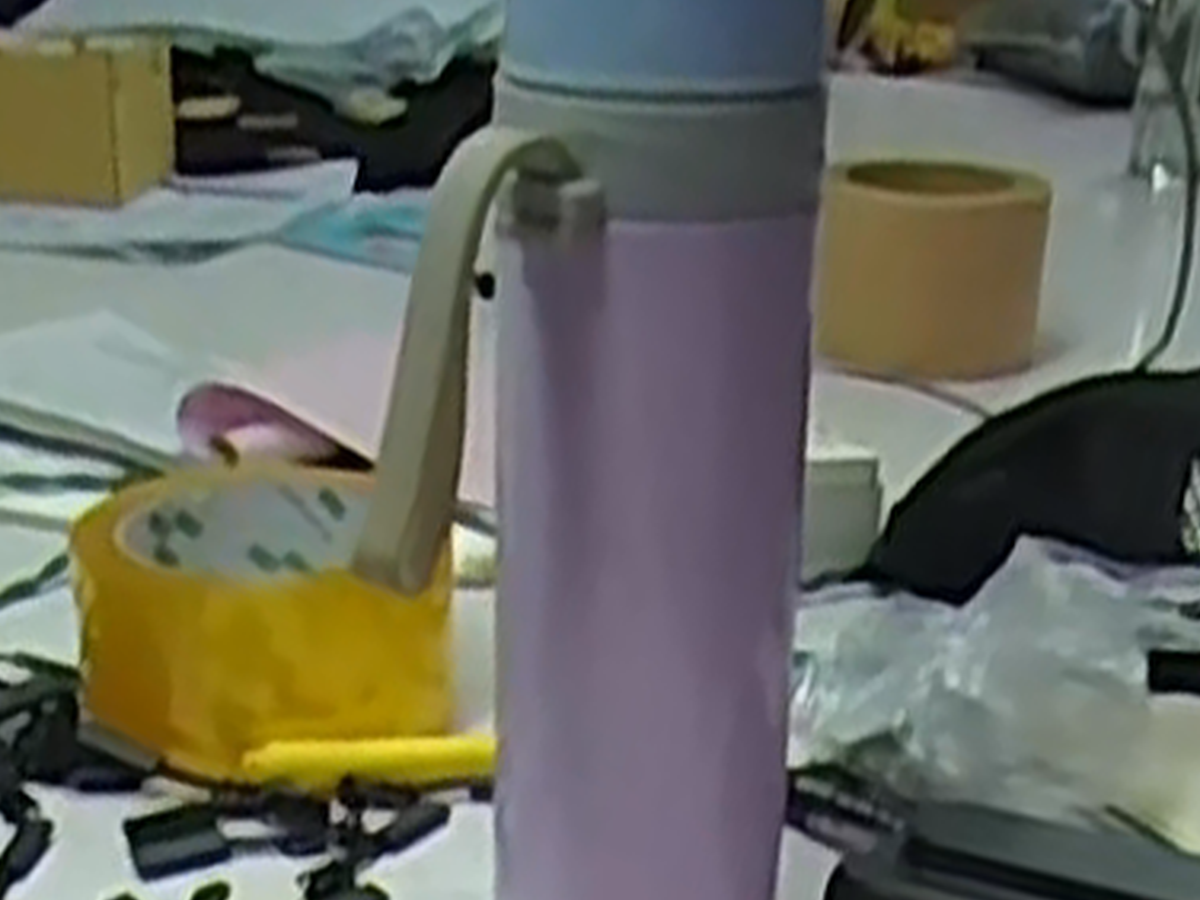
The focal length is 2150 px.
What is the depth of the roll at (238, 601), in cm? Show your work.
Endpoints: (77, 626), (451, 626)
Physical size ≈ 10.4 cm
Apparent size = 451 - 77 = 374 px
Distance = focal length * physical size / apparent size = 2150 * 10.4 / 374 = 59.8 cm
